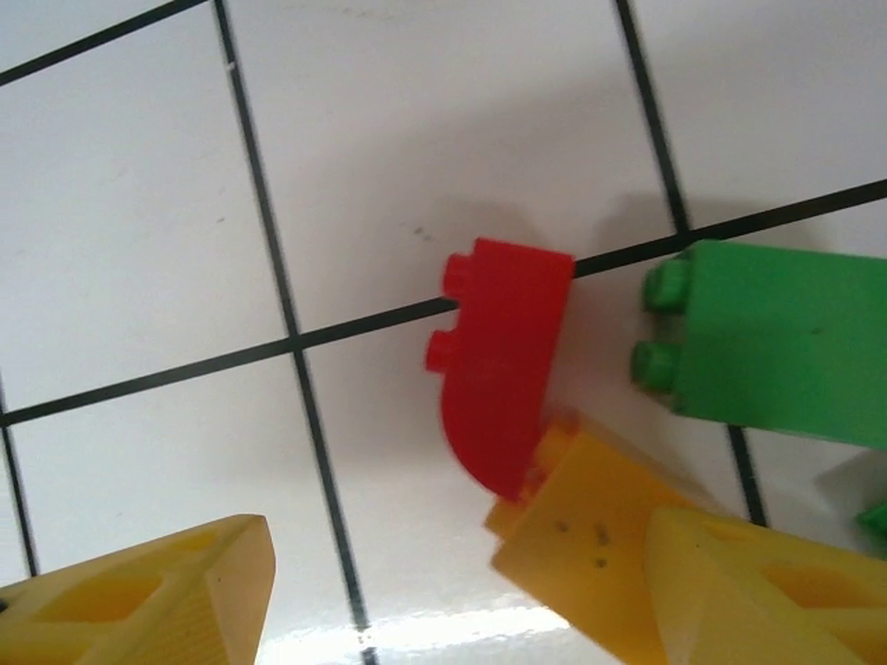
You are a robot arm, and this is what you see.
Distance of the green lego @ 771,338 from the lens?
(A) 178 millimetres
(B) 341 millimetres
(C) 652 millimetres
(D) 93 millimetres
D
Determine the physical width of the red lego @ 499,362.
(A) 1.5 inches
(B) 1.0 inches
B
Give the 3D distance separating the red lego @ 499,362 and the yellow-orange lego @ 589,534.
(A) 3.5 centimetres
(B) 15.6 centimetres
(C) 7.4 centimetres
A
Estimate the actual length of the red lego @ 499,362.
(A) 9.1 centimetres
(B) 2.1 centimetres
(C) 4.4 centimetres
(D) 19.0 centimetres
C
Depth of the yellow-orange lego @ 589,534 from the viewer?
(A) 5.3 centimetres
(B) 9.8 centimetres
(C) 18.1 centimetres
B
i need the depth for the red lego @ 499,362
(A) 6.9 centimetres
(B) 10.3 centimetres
B
